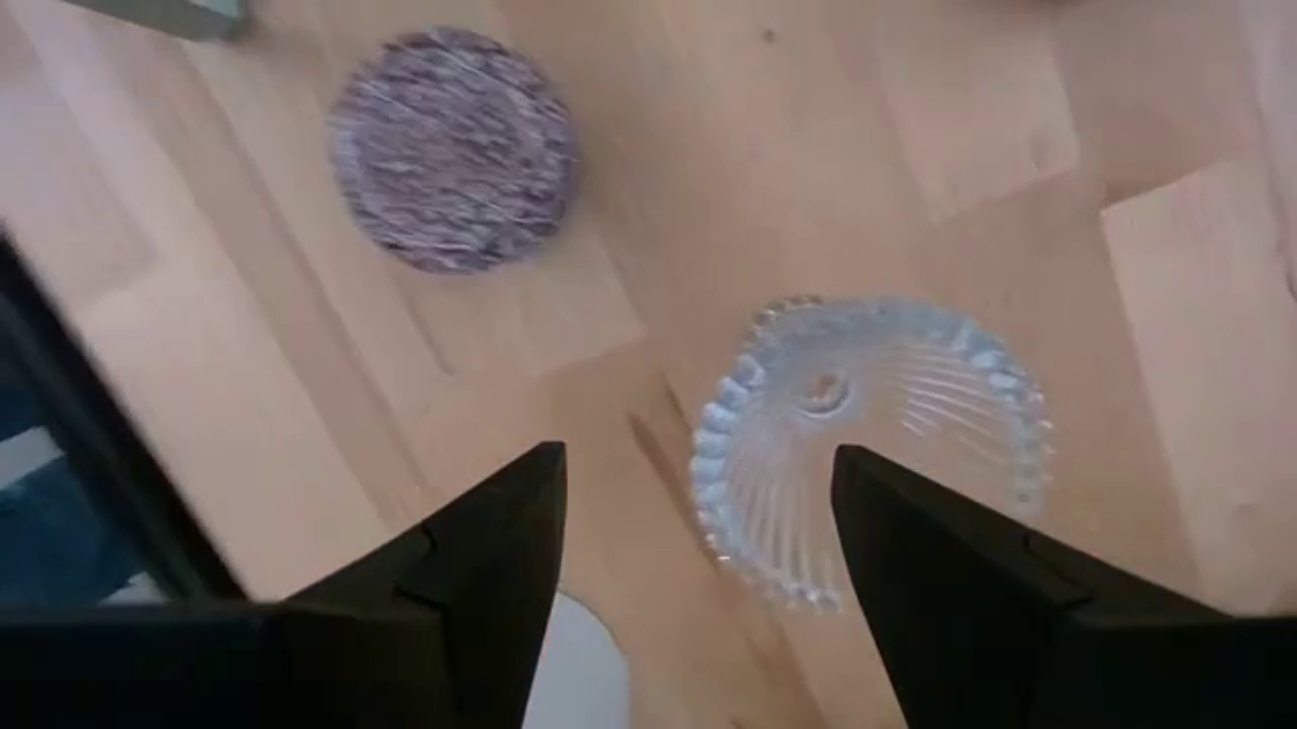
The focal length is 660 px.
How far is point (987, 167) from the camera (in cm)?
19.1
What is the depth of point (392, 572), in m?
0.064
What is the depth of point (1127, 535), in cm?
21.6
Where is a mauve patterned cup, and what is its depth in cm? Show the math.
Position in the image: (452, 122)
Endpoints: (340, 187), (565, 112)
Apparent size = sqrt((565 - 340)^2 + (187 - 112)^2) = 237 px
True size ≈ 6.2 cm
Distance = focal length * true size / apparent size = 660 * 6.2 / 237 = 17.3 cm
